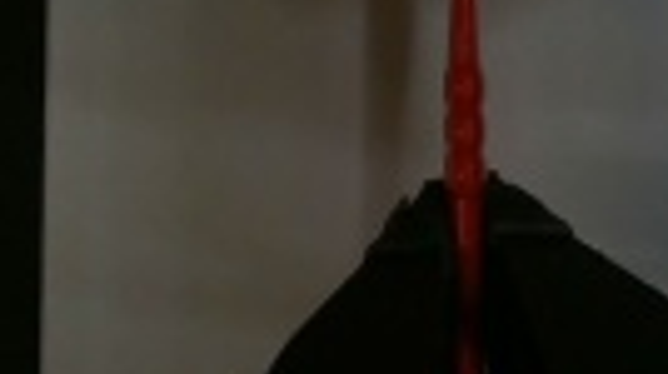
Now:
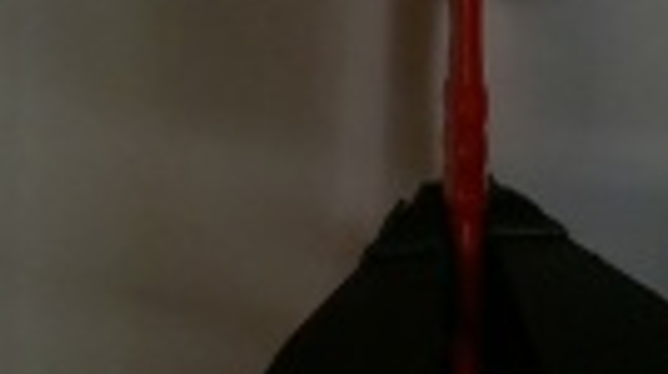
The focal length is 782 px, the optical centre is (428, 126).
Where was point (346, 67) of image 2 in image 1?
[379, 84]
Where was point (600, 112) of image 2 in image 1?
[593, 102]
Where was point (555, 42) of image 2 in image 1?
[552, 47]
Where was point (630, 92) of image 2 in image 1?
[618, 83]
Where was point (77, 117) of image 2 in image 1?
[160, 145]
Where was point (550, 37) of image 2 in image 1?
[548, 43]
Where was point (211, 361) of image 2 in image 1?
[275, 344]
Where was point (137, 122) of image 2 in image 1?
[209, 145]
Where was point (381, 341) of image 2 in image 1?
on the gripper
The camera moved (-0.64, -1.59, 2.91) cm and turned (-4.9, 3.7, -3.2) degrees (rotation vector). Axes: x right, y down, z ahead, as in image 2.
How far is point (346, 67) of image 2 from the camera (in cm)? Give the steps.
Same point in image 1: (379, 84)
Lens distortion: small, but non-square pixels can throw off triangulation
Estimated depth ≈ 15.7 cm
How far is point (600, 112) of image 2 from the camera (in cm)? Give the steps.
Same point in image 1: (593, 102)
Lens distortion: small
Without the rotation = (593, 102) rotated by (4.9, -3.7, 3.2) degrees = (545, 43)
Disparity in y = 43 - 112 = -69 px
Pixels from centre = 43 - 126 = -83 px
Depth = (focal length × move down - pixels from centre × move ahead) / disparity = (782 × (-1.59) - (-83) × 2.91) / (-69) = (-1243.38 - (-241.53)) / (-69) = -1001.85 / (-69) = 14.5 cm
